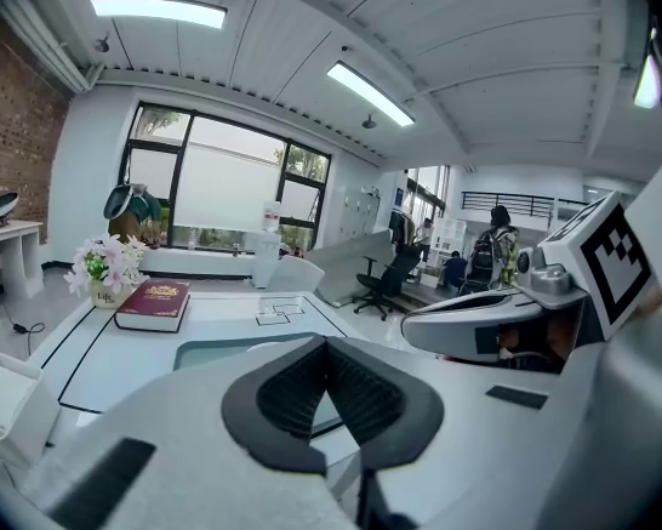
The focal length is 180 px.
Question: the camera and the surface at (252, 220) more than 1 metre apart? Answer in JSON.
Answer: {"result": true}

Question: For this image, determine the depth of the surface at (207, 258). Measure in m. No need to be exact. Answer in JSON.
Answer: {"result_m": 2.5}

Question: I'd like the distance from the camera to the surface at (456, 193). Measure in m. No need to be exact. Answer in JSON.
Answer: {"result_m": 5.0}

